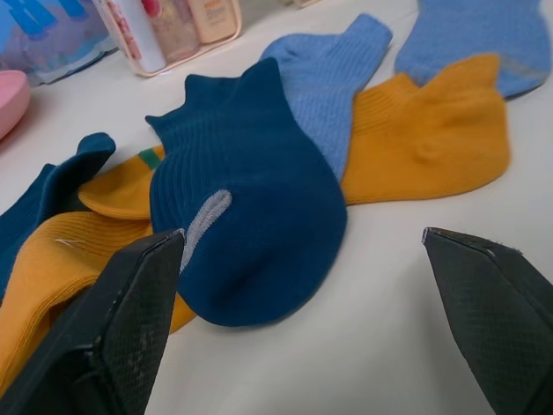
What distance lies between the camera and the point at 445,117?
16.5cm

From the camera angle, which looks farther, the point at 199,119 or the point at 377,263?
the point at 199,119

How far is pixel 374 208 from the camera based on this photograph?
0.15 meters

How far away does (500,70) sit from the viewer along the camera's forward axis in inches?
7.16

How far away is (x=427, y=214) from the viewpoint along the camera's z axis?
14.0 centimetres

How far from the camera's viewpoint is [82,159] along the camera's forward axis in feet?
0.55

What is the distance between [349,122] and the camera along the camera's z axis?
0.601 ft

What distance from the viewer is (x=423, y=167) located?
0.15m

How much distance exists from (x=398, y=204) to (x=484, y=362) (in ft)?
0.27

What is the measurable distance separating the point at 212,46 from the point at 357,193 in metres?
0.26

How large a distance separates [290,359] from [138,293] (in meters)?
0.06

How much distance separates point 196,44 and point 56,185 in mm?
230

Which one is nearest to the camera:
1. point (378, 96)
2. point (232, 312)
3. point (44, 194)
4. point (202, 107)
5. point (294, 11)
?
point (232, 312)

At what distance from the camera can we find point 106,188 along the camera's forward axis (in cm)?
18.3

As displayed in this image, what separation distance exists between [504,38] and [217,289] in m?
0.22

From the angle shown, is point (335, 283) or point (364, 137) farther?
point (364, 137)

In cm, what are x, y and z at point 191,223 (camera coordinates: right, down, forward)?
(-3.0, 0.6, 12.5)

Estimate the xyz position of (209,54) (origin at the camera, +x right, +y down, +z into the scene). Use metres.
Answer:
(-0.067, -0.152, 0.342)

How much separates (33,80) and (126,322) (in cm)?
44.7

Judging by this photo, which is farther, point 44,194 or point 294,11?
point 294,11

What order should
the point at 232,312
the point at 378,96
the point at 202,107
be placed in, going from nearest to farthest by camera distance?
1. the point at 232,312
2. the point at 378,96
3. the point at 202,107

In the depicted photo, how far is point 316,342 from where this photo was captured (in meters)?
0.12

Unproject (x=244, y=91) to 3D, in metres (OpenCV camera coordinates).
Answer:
(-0.020, -0.074, 0.220)
